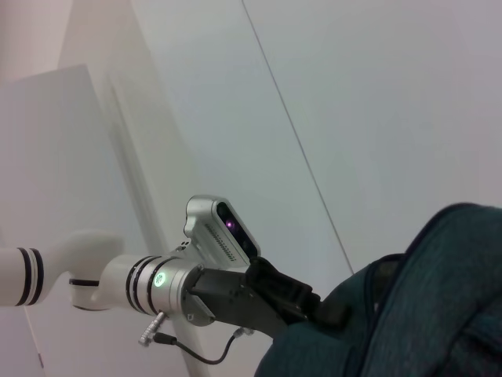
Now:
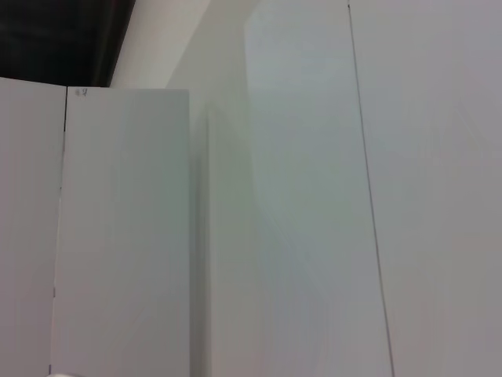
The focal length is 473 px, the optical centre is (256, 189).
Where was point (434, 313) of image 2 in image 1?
[352, 172]
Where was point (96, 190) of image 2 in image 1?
[28, 179]
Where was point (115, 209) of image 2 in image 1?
[54, 192]
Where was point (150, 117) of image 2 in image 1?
[59, 96]
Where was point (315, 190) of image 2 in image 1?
[237, 113]
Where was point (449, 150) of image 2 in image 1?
[331, 44]
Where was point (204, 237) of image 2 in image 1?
[147, 193]
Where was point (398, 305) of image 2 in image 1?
[326, 178]
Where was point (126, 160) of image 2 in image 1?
[49, 143]
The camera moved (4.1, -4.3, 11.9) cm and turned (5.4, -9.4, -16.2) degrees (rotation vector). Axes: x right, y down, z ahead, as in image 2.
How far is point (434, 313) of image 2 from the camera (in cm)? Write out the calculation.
Match in image 1: (352, 172)
Lens distortion: small
Corrected for the turn = (352, 172) rotated by (-5.4, 9.4, 16.2) degrees = (430, 257)
Shift in y = 257 - 313 = -56 px
Pixels from centre = 257 - 189 = 68 px
Depth = (focal length * move down - pixels from centre * move ahead) / shift = (473 * (-4.3) - 68 * 11.9) / (-56) = (-2033.9 - 809.2) / (-56) = -2843.1 / (-56) = 50.8 cm
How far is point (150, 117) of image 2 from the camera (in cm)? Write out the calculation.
Match in image 1: (59, 96)
Lens distortion: small
Corrected for the turn = (59, 96) rotated by (-5.4, 9.4, 16.2) degrees = (172, 107)
Shift in x = 172 - 150 = 22 px
Pixels from centre = 172 - 256 = -84 px
Depth = (focal length * move right - pixels from centre * move ahead) / shift = (473 * 4.1 - (-84) * 11.9) / 22 = (1939.3 - (-999.6)) / 22 = 2938.9 / 22 = 133.6 cm
